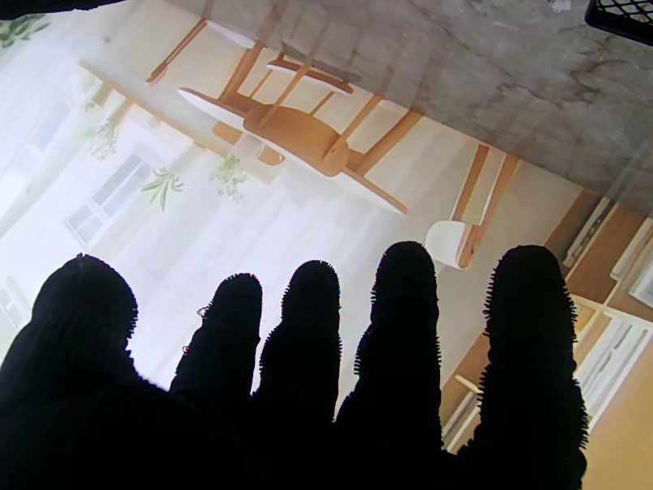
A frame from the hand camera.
Depth to the surface at <361, 329>, please.
Answer: 46 cm
Along the viewing direction, how far away is the surface at <280, 63>?
Answer: 62 cm
In this picture, how far from the camera is the surface at <532, 172>?
Answer: 47 cm
Out of the surface at <643, 463> and the surface at <291, 198>, which is closer in?
Answer: The surface at <643, 463>
Is the surface at <85, 178> out past 120 cm from the camera? Return a boolean.
Answer: False
Give me the depth of the surface at <158, 189>.
Answer: 60 cm
What's the length of the vector from the surface at <361, 329> to the surface at <643, 463>?
Answer: 25 cm
